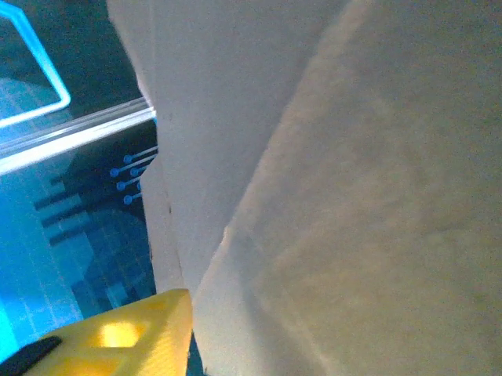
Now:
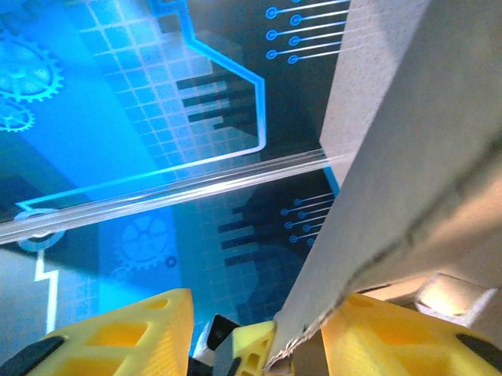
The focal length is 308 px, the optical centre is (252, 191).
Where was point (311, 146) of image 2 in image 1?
[129, 96]
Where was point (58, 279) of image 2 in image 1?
out of view
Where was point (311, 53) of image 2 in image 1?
out of view
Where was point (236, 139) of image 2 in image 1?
[23, 93]
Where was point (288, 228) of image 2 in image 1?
[120, 189]
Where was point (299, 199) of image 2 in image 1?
[129, 155]
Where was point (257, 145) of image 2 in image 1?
[60, 99]
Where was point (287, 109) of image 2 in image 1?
[78, 51]
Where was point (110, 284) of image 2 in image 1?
out of view
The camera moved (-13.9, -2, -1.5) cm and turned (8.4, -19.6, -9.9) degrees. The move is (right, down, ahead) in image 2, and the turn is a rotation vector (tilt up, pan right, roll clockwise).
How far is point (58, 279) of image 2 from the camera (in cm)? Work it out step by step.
Match in image 1: out of view, so can't triangulate
Estimated depth ~ 71.4 cm
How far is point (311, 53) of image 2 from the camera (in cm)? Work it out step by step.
Match in image 1: out of view, so can't triangulate
Estimated depth ~ 53.6 cm
